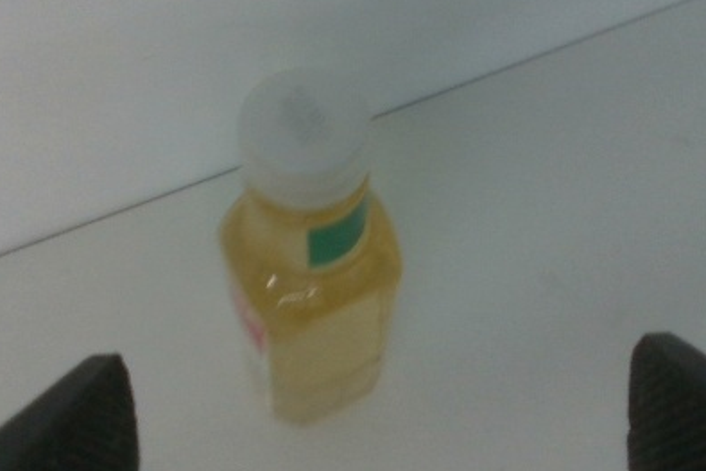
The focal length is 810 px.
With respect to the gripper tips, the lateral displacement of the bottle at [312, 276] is 2.2 centimeters to the left.
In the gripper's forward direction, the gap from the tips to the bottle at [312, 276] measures 16.3 centimeters.
